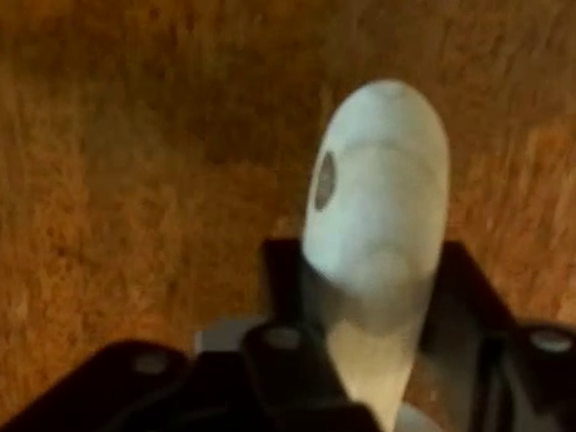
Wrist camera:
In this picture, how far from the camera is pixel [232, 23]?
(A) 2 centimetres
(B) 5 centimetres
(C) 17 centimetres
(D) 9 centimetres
(C) 17 centimetres
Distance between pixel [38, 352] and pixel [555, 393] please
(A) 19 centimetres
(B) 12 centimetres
(B) 12 centimetres
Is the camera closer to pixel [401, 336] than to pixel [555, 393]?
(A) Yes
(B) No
(B) No
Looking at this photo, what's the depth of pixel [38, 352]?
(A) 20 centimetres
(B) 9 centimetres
(A) 20 centimetres
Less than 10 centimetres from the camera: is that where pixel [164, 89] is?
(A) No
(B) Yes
(A) No
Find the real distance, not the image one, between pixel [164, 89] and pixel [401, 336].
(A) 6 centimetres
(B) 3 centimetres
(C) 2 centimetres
(A) 6 centimetres
